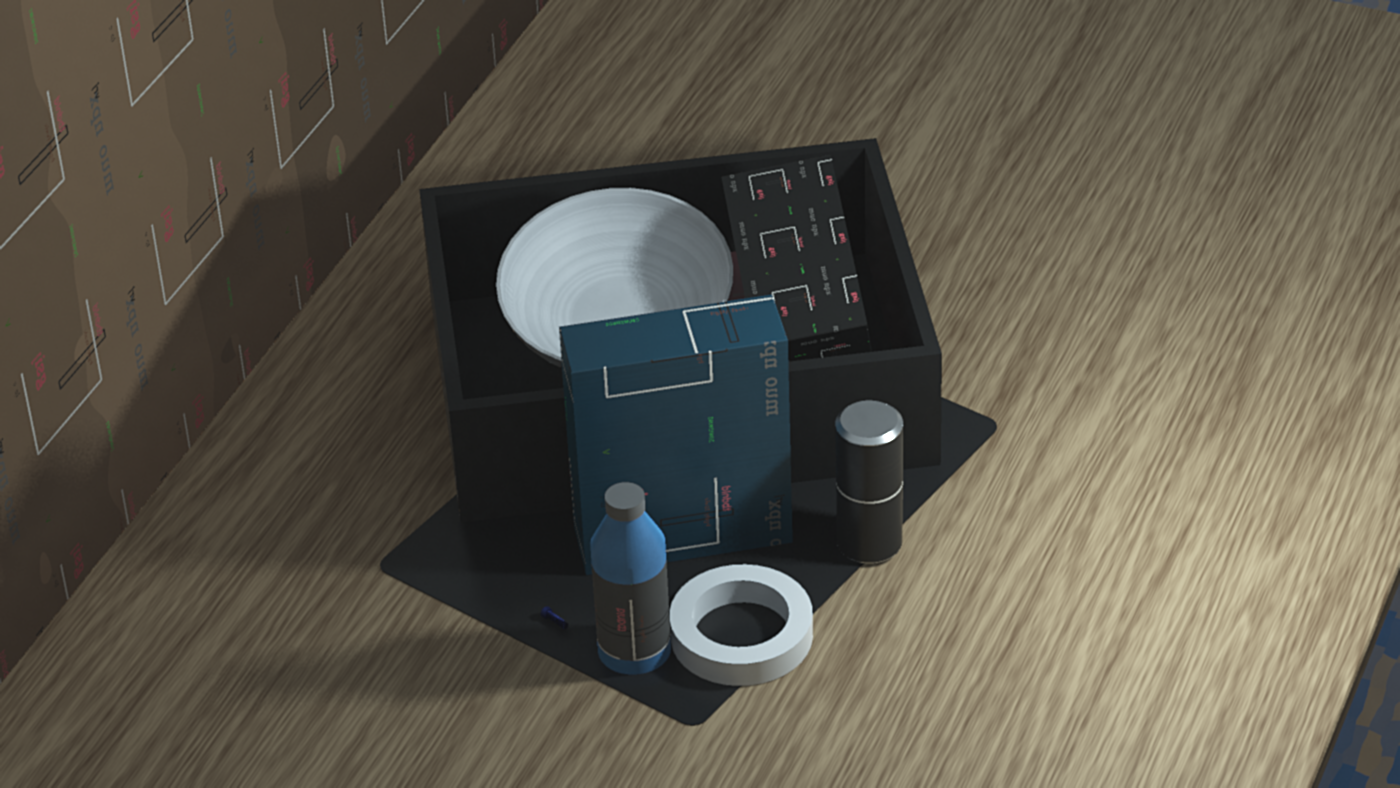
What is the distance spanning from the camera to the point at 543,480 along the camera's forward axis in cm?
288.9

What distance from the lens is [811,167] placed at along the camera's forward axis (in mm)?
2949

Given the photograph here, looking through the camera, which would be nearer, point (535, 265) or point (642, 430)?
point (642, 430)

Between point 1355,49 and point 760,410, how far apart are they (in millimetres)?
901

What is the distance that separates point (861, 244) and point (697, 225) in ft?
0.733

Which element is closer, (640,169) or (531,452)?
(531,452)

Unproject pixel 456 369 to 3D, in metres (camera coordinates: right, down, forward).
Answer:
(-0.197, -0.020, 2.868)

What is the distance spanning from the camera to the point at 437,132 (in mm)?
3541

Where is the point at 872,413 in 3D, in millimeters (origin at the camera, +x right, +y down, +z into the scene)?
(136, 15, 2787)

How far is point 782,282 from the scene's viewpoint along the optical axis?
2896 millimetres

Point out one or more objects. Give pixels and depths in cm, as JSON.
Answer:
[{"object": "bowl", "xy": [609, 263], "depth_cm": 300.4}, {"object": "can", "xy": [869, 481], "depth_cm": 278.9}]

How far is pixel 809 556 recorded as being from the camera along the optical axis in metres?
2.860

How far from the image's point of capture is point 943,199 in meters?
3.219

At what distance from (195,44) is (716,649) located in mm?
723

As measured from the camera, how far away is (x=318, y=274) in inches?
132.34

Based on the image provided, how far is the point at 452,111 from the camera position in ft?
11.690

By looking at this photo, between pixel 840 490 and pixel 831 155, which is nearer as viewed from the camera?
pixel 840 490

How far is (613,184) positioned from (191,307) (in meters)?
0.395
